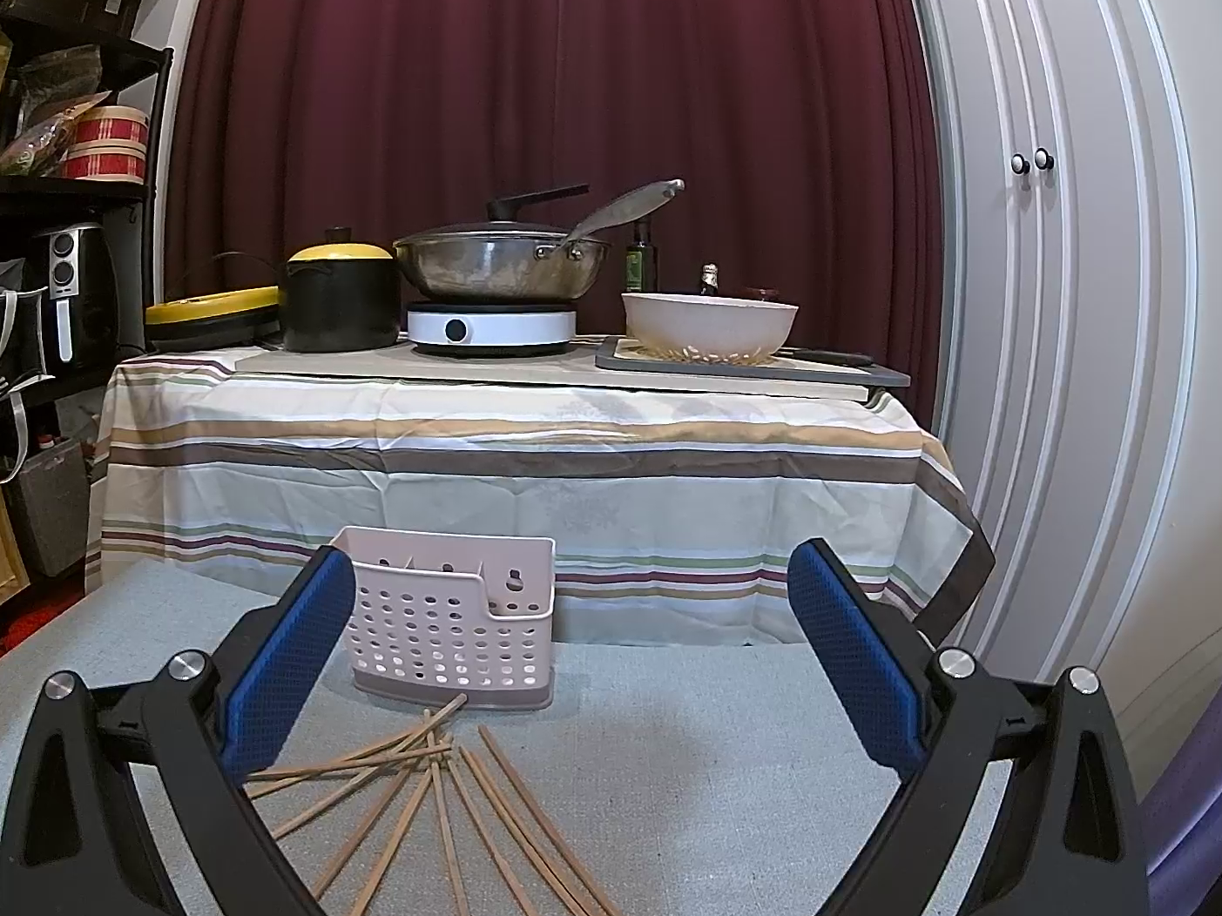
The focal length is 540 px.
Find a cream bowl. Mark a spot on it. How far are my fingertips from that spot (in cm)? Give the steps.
Where the fingertips would meet: pixel (572, 550), depth ≈ 12.9 cm
Cream bowl: pixel (708, 329), depth ≈ 60.2 cm
Ahead = object depth − fingertip depth = 60.2 − 12.9 = 47.3 cm
Right of the fingertips ≈ 16.2 cm
Down from the fingertips ≈ -12.2 cm
Straight-line distance = √(ahead² + right² + down²) = √(47.3² + 16.2² + (-12.2)²) = 51.5 cm
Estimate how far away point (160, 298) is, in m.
0.989
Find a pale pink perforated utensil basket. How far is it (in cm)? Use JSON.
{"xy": [453, 619], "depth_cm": 38.8}
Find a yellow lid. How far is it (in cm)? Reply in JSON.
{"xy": [340, 252], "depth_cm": 74.6}
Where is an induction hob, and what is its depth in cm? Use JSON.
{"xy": [491, 329], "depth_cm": 67.9}
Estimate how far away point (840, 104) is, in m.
0.849
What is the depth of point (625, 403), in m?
0.593
